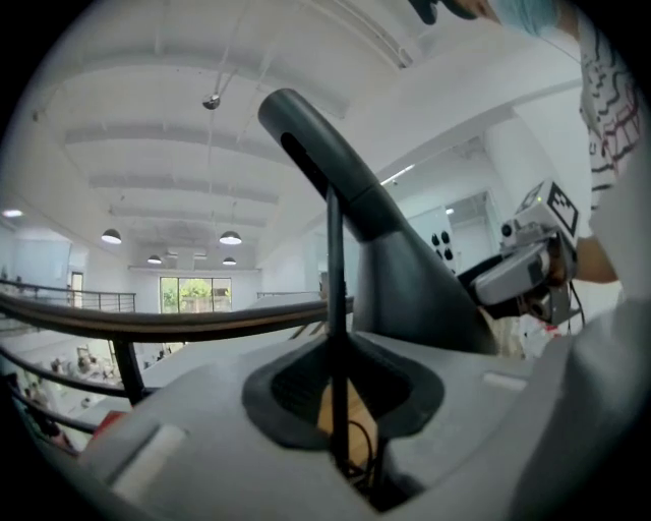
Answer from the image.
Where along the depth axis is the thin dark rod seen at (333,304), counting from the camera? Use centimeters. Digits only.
12

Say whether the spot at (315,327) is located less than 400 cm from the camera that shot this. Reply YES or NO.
YES

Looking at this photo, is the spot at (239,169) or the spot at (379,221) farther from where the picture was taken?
spot at (239,169)

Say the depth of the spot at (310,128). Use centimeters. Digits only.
12

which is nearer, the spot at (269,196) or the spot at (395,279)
spot at (395,279)

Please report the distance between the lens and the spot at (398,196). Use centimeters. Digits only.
382

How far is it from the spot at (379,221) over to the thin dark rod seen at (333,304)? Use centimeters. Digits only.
8

